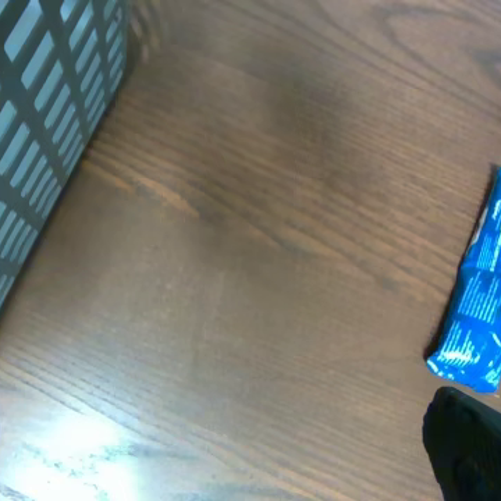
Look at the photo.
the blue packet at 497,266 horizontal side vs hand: right
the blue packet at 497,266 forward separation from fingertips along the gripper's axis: 26 cm
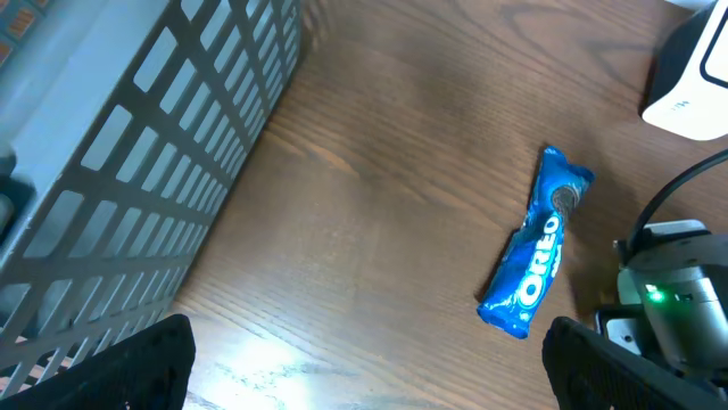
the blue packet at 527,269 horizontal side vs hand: right
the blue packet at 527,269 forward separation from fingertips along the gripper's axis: 21 cm
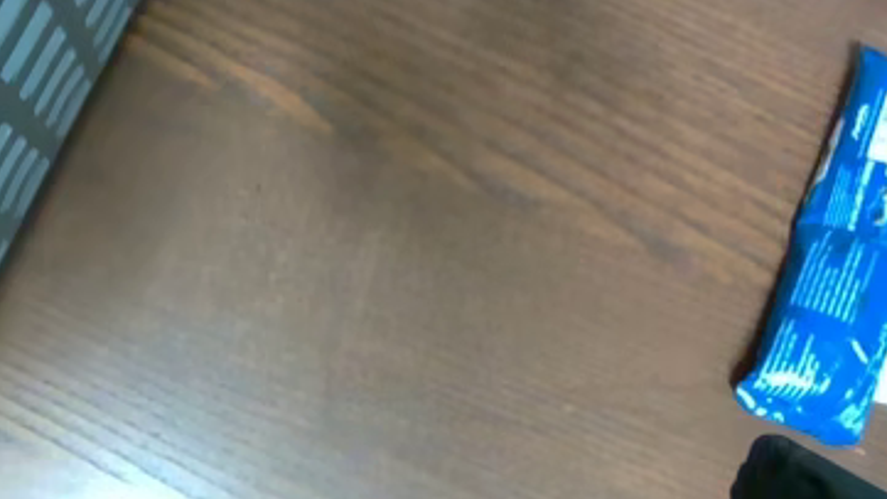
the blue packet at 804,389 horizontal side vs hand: right
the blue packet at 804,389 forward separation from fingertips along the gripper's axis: 22 cm
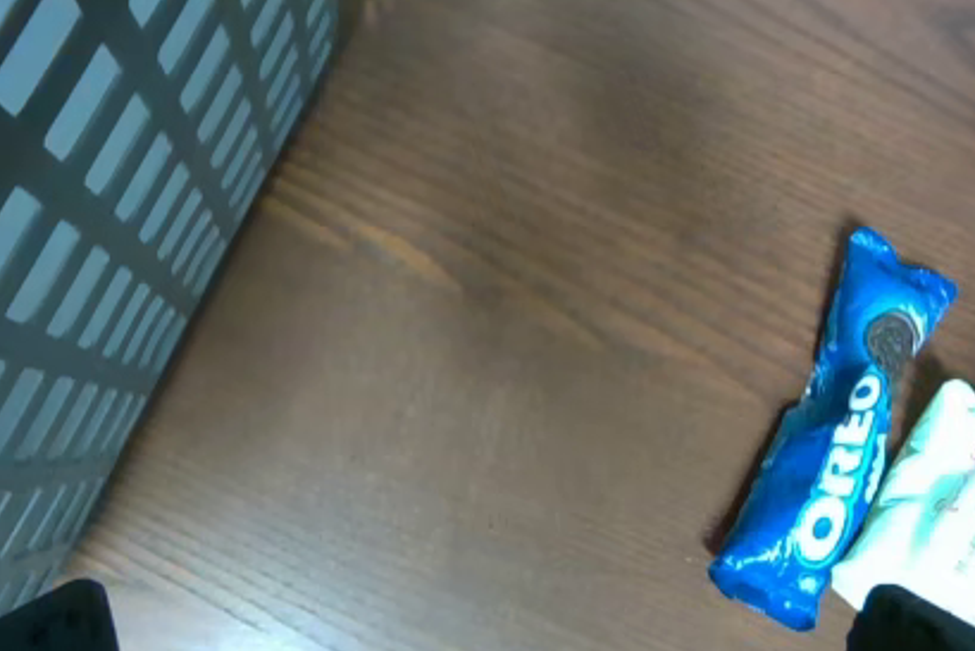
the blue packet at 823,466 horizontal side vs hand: right
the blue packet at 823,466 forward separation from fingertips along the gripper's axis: 22 cm
